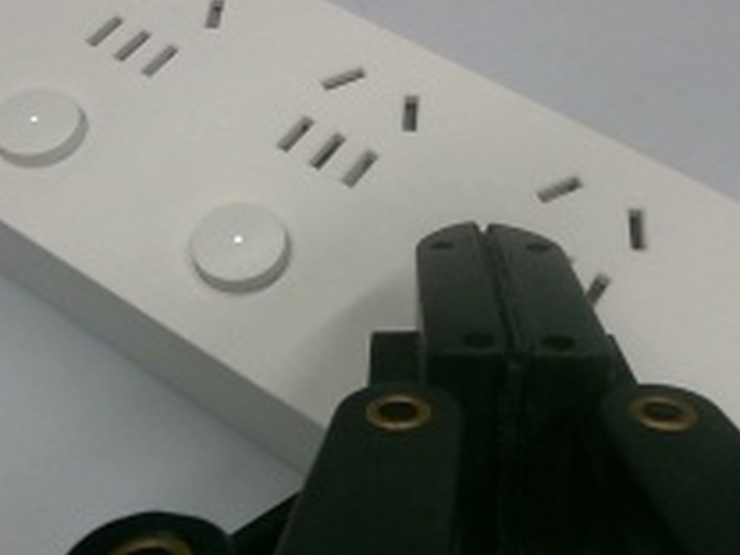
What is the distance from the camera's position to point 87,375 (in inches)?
5.73

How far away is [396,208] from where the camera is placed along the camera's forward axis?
0.124 metres

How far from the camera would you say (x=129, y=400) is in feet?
0.468

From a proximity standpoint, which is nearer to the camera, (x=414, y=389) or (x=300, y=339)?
(x=414, y=389)

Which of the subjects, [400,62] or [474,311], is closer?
[474,311]

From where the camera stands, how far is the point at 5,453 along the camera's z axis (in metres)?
0.139

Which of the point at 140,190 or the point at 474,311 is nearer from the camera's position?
the point at 474,311

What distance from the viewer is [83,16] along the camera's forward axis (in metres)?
0.147

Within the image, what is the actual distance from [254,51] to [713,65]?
10.8 cm

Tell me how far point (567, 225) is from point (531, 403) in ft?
0.159

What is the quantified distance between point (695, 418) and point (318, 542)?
3.9 cm

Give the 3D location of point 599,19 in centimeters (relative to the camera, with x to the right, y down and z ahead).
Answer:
(5.6, -6.2, 18.8)

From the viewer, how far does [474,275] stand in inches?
3.73

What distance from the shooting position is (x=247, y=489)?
133 mm

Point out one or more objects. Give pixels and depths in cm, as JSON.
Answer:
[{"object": "power strip", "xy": [667, 286], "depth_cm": 11.5}]

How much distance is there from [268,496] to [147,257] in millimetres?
45

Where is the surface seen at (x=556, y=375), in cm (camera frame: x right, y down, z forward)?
(2.0, 1.0, 7.9)

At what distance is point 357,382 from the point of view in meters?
0.108
